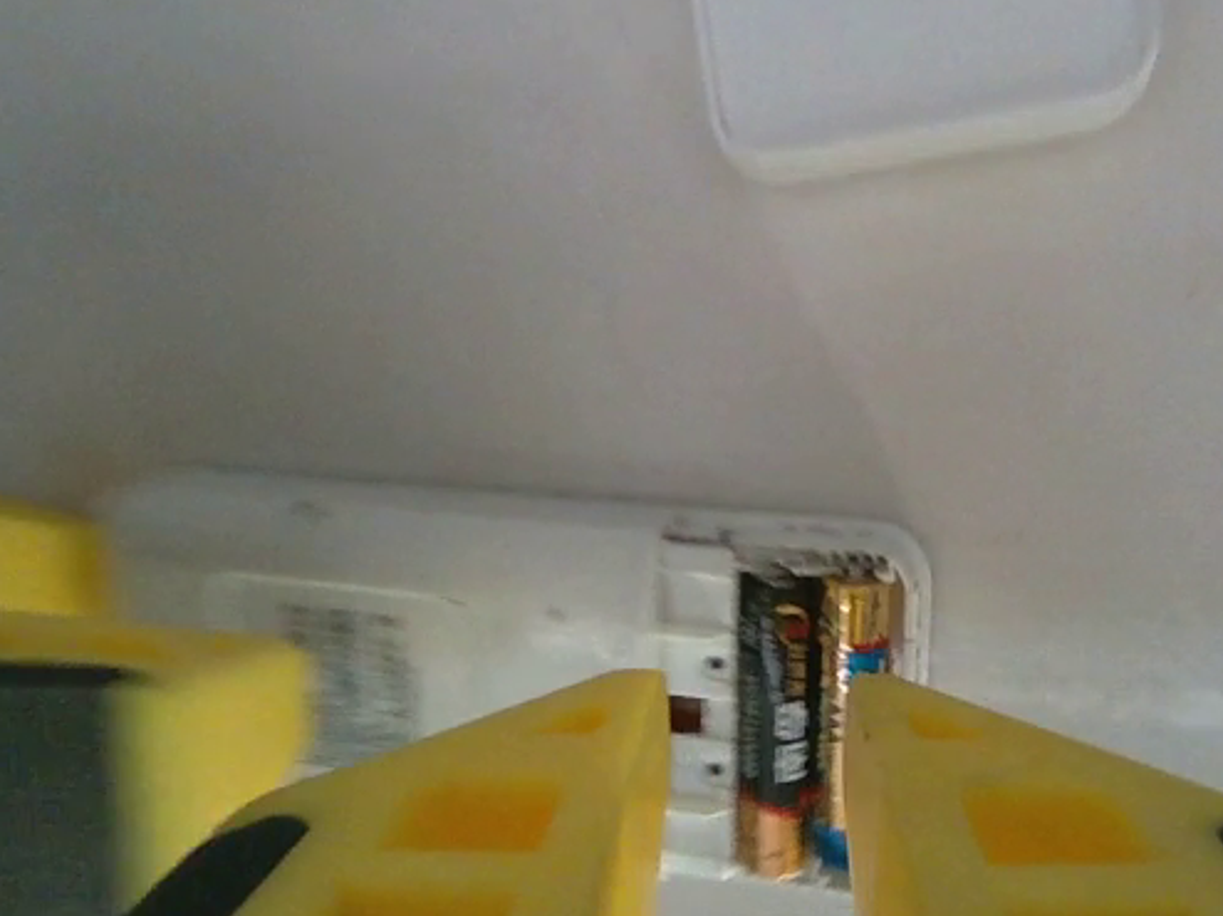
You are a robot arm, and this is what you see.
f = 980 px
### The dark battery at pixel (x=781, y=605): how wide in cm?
Probably around 1.1cm.

